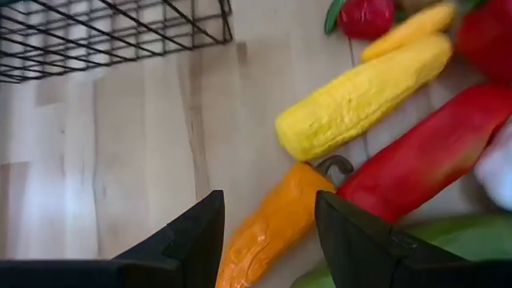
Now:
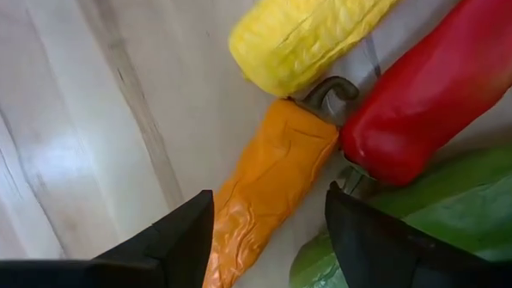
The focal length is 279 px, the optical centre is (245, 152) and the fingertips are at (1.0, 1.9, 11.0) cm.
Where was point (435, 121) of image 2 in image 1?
[399, 193]
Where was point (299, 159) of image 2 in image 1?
[306, 203]
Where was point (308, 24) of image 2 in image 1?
[325, 119]
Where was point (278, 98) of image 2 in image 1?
[299, 161]
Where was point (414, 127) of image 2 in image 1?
[385, 194]
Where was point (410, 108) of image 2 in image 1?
[382, 181]
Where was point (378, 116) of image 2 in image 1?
[362, 183]
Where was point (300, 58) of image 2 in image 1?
[318, 138]
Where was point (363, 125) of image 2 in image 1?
[352, 188]
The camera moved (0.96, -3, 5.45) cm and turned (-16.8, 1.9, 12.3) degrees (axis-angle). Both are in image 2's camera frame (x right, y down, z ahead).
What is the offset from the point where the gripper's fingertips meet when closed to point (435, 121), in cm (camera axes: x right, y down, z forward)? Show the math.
Match in image 1: (399, 193)
Lens distortion: small
With the camera's turn undone = (399, 193) rotated by (16.8, -1.9, -12.3) degrees = (386, 78)
Shift in x = 386 − 435 = -49 px
Pixels from centre = 386 − 245 = 141 px
Depth = (focal length × move right − pixels from centre × move ahead) / shift = (279 × 0.96 − 141 × 5.45) / (-49) = (267.84 − 768.45) / (-49) = -500.61 / (-49) = 10.2 cm
Right of the camera = (x − centre x) × depth / focal length = (435 − 245) × 10.2 / 279 = 6.9 cm
Down from the camera = (y − centre y) × depth / focal length = (121 − 152) × 10.2 / 279 = -1.1 cm
From the fingertips = (right, down, depth) − fingertips = (6.9, -1.1, 10.2) − (1.0, 1.9, 11.0) = (5.9, -3.0, -0.8) cm
Between the fingers? no
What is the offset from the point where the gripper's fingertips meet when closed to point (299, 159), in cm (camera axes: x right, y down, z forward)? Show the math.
Match in image 1: (306, 203)
Lens distortion: small
With the camera's turn undone = (306, 203) rotated by (16.8, -1.9, -12.3) degrees = (297, 108)
Shift in y = 108 − 159 = -51 px
Pixels from centre = 108 − 152 = -44 px
Depth = (focal length × move down − pixels from centre × move ahead) / shift = (279 × (-3) − (-44) × 5.45) / (-51) = (-837 − (-239.8)) / (-51) = -597.2 / (-51) = 11.7 cm
Right of the camera = (x − centre x) × depth / focal length = (299 − 245) × 11.7 / 279 = 2.3 cm
Down from the camera = (y − centre y) × depth / focal length = (159 − 152) × 11.7 / 279 = 0.3 cm
From the fingertips = (right, down, depth) − fingertips = (2.3, 0.3, 11.7) − (1.0, 1.9, 11.0) = (1.3, -1.6, 0.7) cm
Between the fingers? maybe
